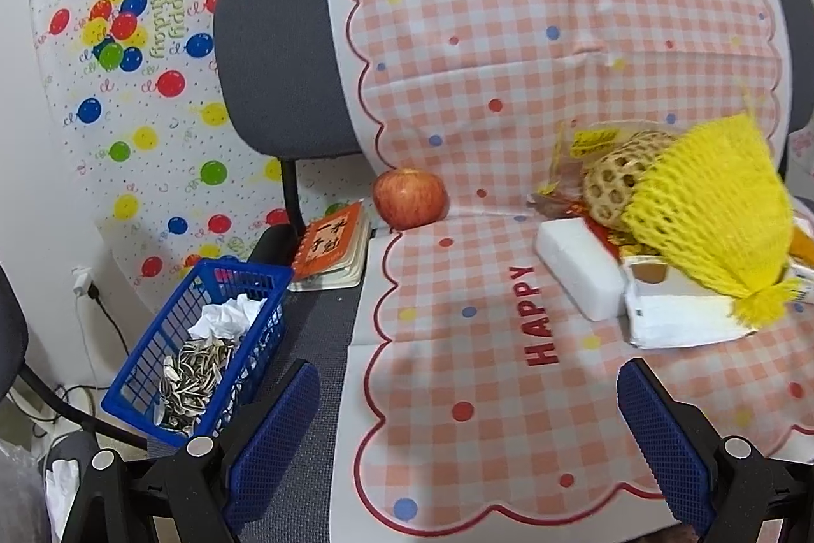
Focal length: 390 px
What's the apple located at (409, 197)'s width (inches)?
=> Around 3 in.
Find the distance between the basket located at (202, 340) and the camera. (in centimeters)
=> Around 27 cm.
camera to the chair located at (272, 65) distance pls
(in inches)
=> Around 14 in.
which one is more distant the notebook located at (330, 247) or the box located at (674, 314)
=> The notebook.
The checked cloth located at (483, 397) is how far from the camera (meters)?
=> Around 0.26 m.
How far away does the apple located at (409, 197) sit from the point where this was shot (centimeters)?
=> Around 41 cm.
